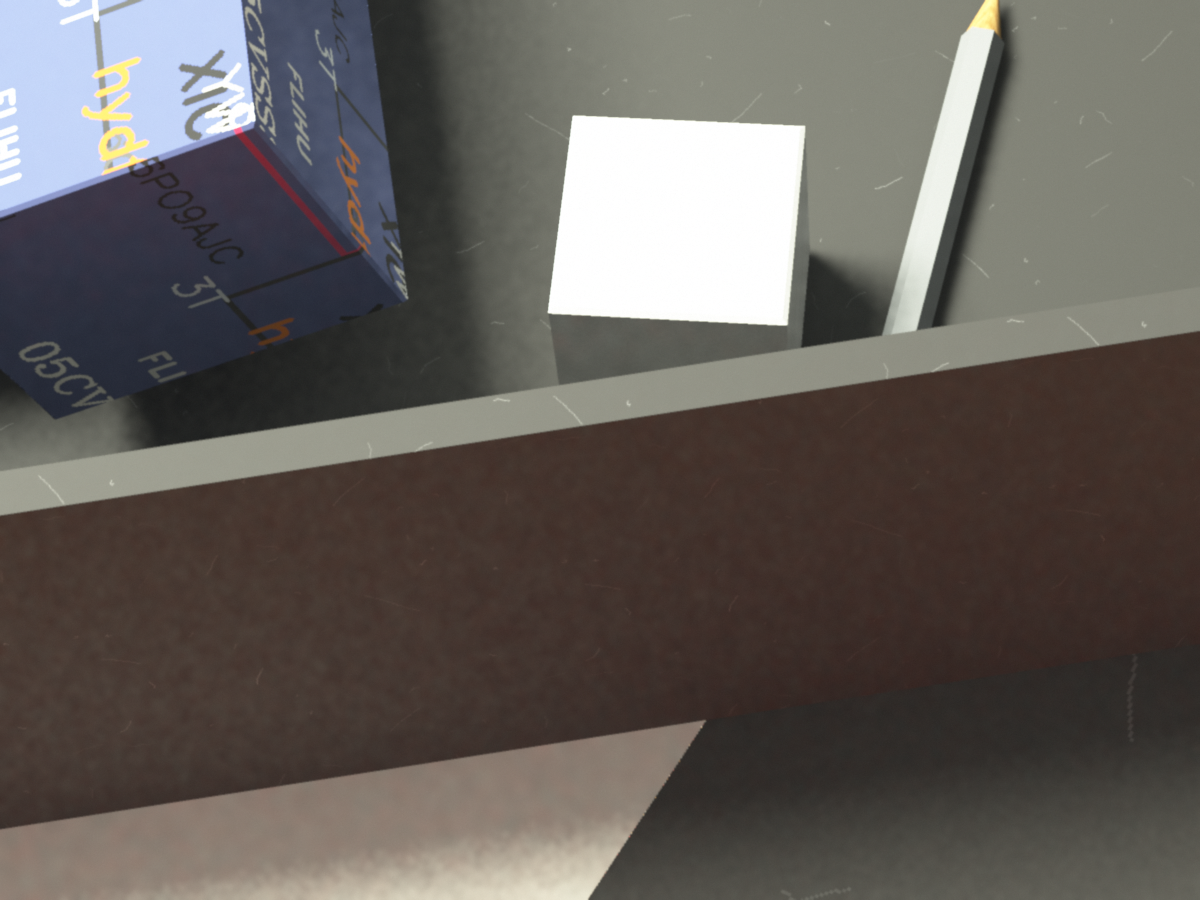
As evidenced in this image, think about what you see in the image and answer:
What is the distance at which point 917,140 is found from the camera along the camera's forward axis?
2.769ft

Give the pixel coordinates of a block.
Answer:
(678, 245)

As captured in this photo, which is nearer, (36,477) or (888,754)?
(36,477)

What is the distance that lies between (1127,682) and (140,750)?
0.19 m

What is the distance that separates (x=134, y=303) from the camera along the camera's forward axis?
0.76 meters

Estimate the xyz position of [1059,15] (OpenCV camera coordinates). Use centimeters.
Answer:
(9.9, -9.4, 85.8)

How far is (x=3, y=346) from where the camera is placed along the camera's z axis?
0.77 m

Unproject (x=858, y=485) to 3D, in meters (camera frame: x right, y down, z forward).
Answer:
(0.046, 0.006, 0.709)

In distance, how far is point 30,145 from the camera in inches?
28.95

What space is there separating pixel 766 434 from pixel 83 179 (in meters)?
0.14

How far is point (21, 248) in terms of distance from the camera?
2.429 feet

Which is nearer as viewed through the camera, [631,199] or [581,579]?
[581,579]

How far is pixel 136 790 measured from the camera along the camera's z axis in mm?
774

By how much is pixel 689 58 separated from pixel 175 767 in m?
0.20

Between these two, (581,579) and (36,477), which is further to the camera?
(581,579)

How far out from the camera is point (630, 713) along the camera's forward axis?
77.5cm

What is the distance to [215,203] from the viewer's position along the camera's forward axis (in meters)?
0.74
